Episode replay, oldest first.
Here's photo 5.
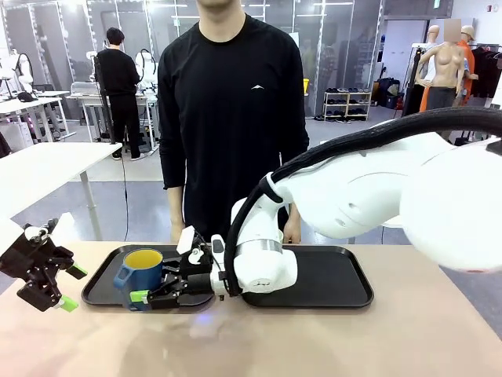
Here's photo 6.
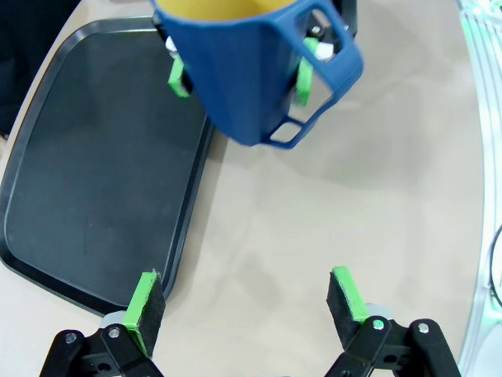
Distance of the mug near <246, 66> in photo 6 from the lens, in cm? 12.4
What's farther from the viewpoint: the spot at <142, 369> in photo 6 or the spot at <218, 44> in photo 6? spot at <218, 44> in photo 6
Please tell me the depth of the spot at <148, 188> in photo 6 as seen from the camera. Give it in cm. 28.1
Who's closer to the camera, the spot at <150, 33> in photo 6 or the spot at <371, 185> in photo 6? spot at <371, 185> in photo 6
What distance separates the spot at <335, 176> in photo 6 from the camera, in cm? 27.2
